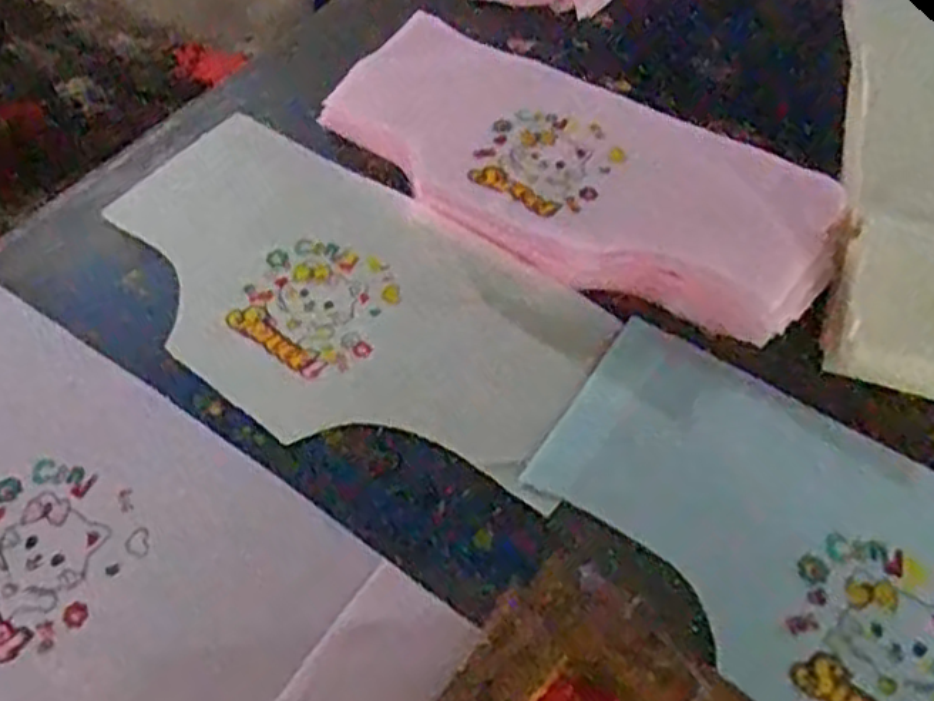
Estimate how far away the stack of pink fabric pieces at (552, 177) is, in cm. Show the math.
Endpoints: (333, 89), (826, 288)
True size ≈ 30.6 cm
Size in pixels = √((826 - 333)² + (288 - 89)²) = 532 px
Focal length ≈ 950 px
Depth = focal length × true size / size in pixels = 950 × 30.6 / 532 = 54.6 cm
